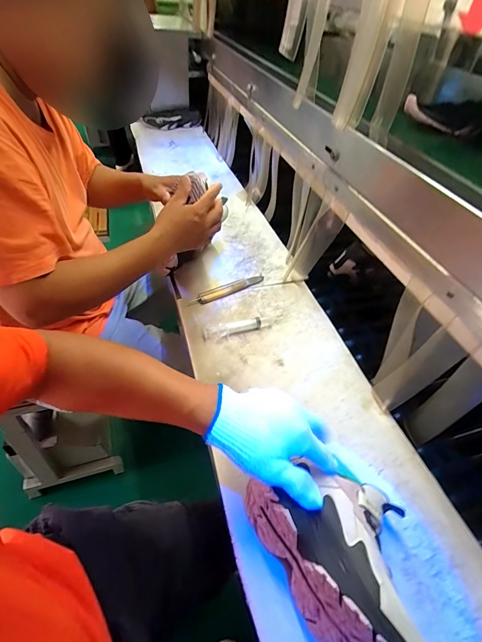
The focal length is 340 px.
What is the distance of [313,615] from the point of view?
363 mm

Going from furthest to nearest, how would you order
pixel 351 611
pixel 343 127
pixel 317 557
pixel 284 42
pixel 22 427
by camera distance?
pixel 22 427 → pixel 284 42 → pixel 343 127 → pixel 317 557 → pixel 351 611

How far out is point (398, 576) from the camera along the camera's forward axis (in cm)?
41.3

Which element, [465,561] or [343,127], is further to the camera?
[343,127]

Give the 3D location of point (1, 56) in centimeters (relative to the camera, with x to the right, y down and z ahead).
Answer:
(-32.3, -35.8, 46.4)

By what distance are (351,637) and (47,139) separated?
79.8 centimetres

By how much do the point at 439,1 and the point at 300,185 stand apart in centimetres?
37.3

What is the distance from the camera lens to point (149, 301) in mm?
1118

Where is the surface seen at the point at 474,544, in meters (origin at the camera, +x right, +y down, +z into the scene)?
(0.302, 0.289, 0.444)

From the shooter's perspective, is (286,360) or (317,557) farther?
(286,360)

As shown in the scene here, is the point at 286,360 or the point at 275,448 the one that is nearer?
the point at 275,448

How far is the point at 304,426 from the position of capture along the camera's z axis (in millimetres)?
389

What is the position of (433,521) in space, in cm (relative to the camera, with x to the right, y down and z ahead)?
(25.7, 26.9, 45.9)

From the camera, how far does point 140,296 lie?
102.4 cm

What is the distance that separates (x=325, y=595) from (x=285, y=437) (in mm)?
154

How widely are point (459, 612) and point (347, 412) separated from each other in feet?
0.867

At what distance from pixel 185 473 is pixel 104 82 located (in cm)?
114.2

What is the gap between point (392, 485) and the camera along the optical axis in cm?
49.1

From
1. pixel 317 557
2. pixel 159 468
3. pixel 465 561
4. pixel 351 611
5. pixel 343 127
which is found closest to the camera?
pixel 351 611

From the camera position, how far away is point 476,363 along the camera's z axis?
1.375 feet

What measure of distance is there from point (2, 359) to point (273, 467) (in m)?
0.290

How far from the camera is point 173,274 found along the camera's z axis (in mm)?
802

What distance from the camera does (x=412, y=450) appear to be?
533mm
